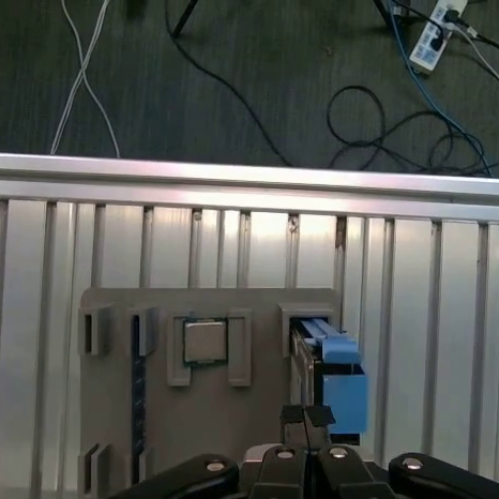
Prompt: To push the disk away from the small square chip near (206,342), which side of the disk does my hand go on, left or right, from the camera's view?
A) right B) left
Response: B

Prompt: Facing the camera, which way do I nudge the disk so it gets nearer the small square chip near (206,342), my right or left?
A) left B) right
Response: B

